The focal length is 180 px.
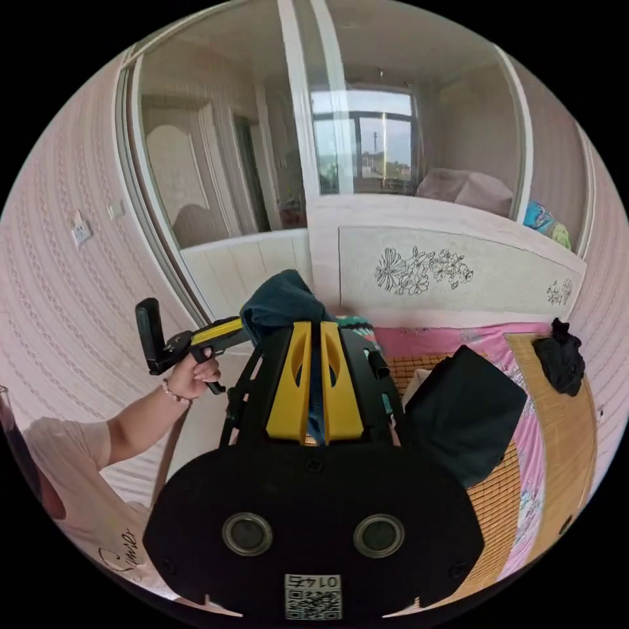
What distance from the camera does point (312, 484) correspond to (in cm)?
3.9

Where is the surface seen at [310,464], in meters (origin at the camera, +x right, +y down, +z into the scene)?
(-0.001, 0.043, 0.046)

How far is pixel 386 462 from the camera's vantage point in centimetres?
4.3

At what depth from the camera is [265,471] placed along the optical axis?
0.042 metres

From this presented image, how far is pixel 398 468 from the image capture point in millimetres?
41

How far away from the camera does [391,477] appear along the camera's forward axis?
0.129ft

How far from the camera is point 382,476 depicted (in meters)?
0.040

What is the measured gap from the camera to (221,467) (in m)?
0.041

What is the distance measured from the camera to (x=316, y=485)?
3.9 centimetres

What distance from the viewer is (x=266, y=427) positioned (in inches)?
2.38

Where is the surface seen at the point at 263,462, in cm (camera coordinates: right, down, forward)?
(-1.5, 4.2, 4.4)
